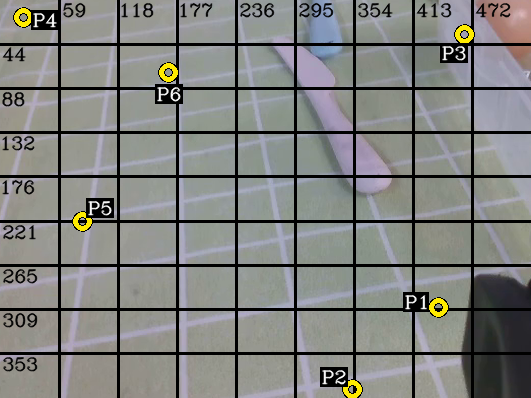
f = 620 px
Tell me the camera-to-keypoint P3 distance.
32.2cm, roughly.
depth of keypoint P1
The depth is 25.7cm.
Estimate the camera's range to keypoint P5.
Around 32.6cm.
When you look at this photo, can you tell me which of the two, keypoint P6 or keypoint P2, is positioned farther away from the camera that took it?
Keypoint P6 lies farther out.
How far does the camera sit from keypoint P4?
Keypoint P4 sits about 51.8cm away.
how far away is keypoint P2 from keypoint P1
The distance is about 5.2cm.
